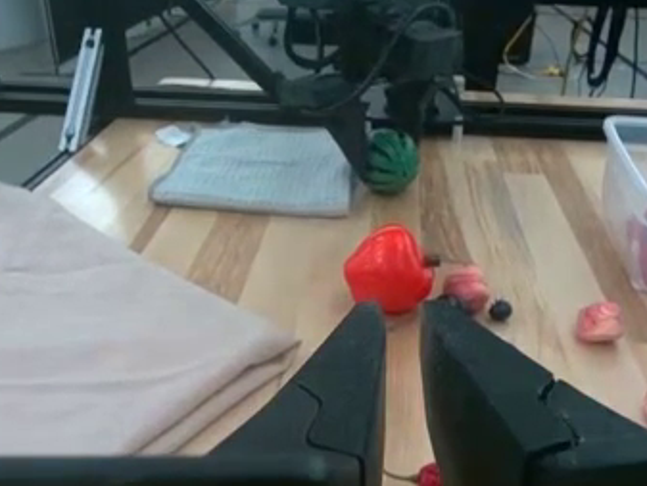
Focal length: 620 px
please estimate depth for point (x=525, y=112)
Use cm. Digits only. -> 75.3
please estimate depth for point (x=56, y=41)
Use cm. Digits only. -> 366.1
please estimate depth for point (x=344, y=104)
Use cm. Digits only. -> 50.2
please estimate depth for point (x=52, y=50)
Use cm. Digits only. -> 368.9
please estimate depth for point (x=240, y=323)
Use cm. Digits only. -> 38.9
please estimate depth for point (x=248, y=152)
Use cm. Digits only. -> 64.0
